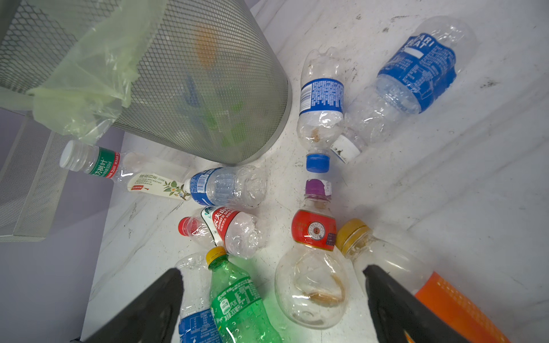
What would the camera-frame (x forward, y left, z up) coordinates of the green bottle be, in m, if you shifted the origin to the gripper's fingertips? 0.134, 0.037, -0.112
